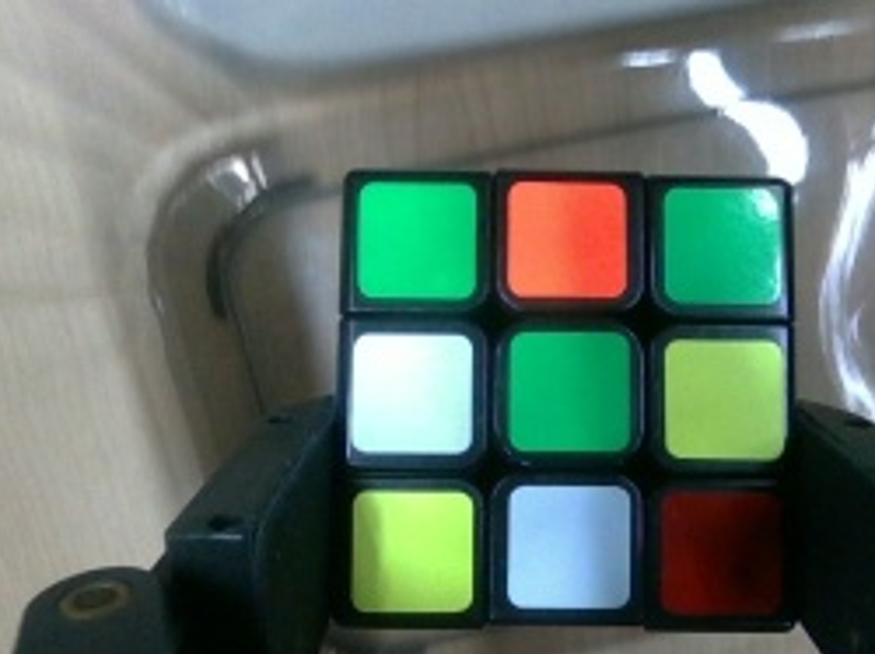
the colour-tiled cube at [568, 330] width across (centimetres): 5
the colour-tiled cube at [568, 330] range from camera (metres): 0.09
